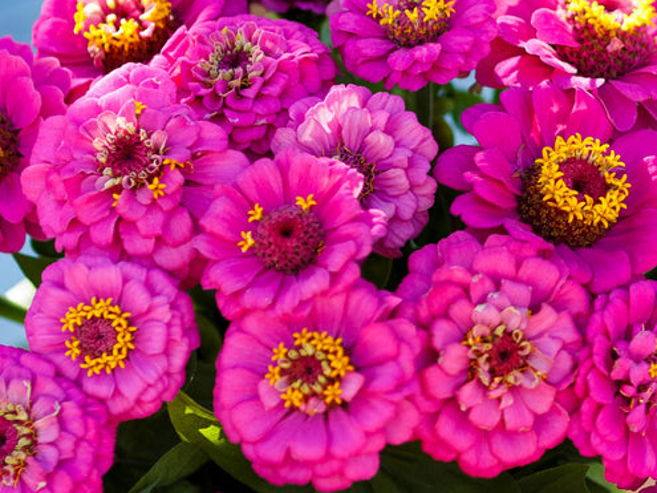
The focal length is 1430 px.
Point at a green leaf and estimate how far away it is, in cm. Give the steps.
Pixel: (33, 266)
Opposite edges: (16, 263), (57, 259)
Apparent size = sqrt((57 - 16)^2 + (263 - 259)^2) = 41 px
True size ≈ 1.1 cm
Distance from the camera = focal length * true size / apparent size = 1430 * 1.1 / 41 = 38.4 cm
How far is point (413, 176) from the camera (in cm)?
32.9
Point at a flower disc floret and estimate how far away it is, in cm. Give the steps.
Pixel: (574, 192)
Opposite edges: (540, 235), (608, 145)
Apparent size = sqrt((608 - 540)^2 + (235 - 145)^2) = 113 px
True size ≈ 2.6 cm
Distance from the camera = focal length * true size / apparent size = 1430 * 2.6 / 113 = 32.9 cm
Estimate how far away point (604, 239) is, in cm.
33.5
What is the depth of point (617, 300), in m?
0.314
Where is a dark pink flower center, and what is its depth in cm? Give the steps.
Pixel: (288, 239)
Opposite edges: (254, 250), (323, 229)
Apparent size = sqrt((323 - 254)^2 + (250 - 229)^2) = 72 px
True size ≈ 1.6 cm
Distance from the camera = focal length * true size / apparent size = 1430 * 1.6 / 72 = 31.8 cm
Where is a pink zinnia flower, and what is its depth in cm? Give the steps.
Pixel: (494, 351)
Opposite edges: (491, 239), (499, 471)
Apparent size = sqrt((499 - 491)^2 + (471 - 239)^2) = 232 px
True size ≈ 5.0 cm
Distance from the camera = focal length * true size / apparent size = 1430 * 5.0 / 232 = 30.8 cm
